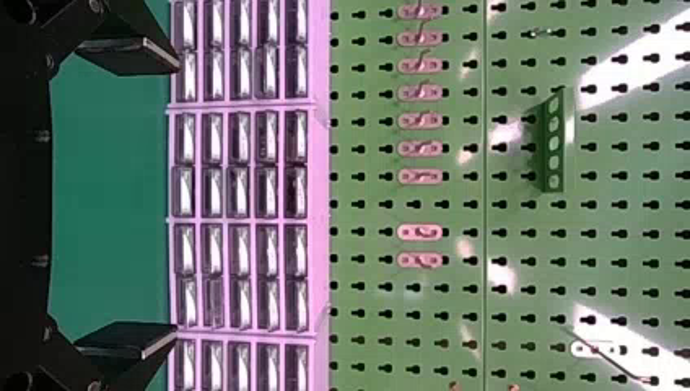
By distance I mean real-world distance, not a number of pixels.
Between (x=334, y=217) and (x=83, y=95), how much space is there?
0.402 metres

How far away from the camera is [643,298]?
0.586m

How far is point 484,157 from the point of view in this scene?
617 millimetres

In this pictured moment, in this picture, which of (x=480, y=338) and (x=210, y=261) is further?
(x=480, y=338)

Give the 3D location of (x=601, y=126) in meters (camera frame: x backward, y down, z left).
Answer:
(-0.595, -0.124, -0.436)

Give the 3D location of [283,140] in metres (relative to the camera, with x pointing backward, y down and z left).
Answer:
(-0.497, -0.082, 0.088)

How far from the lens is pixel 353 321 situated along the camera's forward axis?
0.640 metres

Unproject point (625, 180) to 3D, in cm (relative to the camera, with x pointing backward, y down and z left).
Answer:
(-59.2, -3.2, -47.5)

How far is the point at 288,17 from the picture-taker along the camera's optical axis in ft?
1.640

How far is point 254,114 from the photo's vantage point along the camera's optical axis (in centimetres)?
50.1

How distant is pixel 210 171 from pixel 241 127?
3.06 inches

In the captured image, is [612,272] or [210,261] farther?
[612,272]

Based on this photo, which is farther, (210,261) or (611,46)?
(611,46)

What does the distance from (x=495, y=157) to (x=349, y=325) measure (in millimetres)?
398

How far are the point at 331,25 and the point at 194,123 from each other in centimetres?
31.6

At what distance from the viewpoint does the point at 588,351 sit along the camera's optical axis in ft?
1.945

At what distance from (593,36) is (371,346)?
665 millimetres

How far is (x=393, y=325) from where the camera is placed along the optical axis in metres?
0.632

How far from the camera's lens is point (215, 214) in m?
0.506

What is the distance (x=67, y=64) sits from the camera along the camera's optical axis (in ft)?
1.183

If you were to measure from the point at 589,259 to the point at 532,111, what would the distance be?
0.902ft
